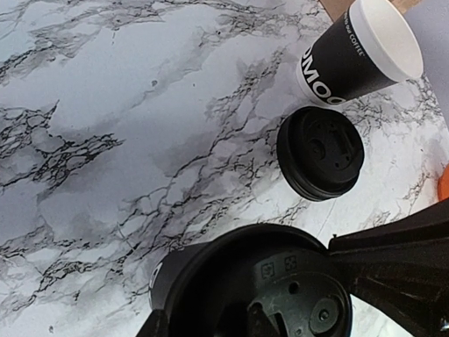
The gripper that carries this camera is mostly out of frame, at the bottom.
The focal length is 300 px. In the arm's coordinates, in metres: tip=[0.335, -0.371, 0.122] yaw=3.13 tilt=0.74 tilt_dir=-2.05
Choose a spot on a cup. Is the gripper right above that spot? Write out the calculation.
Cup: at (369, 52)
Going straight down, the gripper lands at: (207, 321)
Error right in the picture ≈ 0.147 m
Error up in the picture ≈ 0.161 m
Picture right, in the arm's axes = (cos(yaw), sin(yaw)) = (cos(3.13), sin(3.13)) = (-1.000, 0.012)
Picture up, in the arm's axes = (-sin(yaw), cos(yaw)) = (-0.012, -1.000)
Move = error right * picture right + error up * picture up = 0.147 * (-1.000, 0.012) + 0.161 * (-0.012, -1.000) = (-0.149, -0.159) m
Goal = tip + move = (0.335, -0.371) + (-0.149, -0.159) = (0.186, -0.530) m
Distance to move = sqrt((-0.149)^2 + (-0.159)^2) = 0.218 m
Lined up (within 0.02 m)? 0.218 >= 0.02, so no
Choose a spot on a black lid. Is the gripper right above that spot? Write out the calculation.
Black lid: at (320, 153)
Going straight down, the gripper lands at: (207, 321)
Error right in the picture ≈ 0.144 m
Error up in the picture ≈ 0.096 m
Picture right, in the arm's axes = (cos(yaw), sin(yaw)) = (cos(3.13), sin(3.13)) = (-1.000, 0.012)
Picture up, in the arm's axes = (-sin(yaw), cos(yaw)) = (-0.012, -1.000)
Move = error right * picture right + error up * picture up = 0.144 * (-1.000, 0.012) + 0.096 * (-0.012, -1.000) = (-0.145, -0.094) m
Goal = tip + move = (0.335, -0.371) + (-0.145, -0.094) = (0.190, -0.465) m
Distance to move = sqrt((-0.145)^2 + (-0.094)^2) = 0.173 m
Lined up (within 0.02 m)? 0.173 >= 0.02, so no
